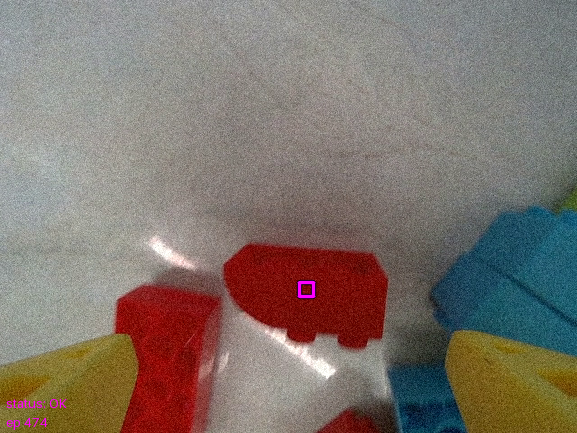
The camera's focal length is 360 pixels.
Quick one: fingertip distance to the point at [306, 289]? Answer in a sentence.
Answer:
The separation between the fingertips and the point at [306, 289] measures 1.8 centimeters.
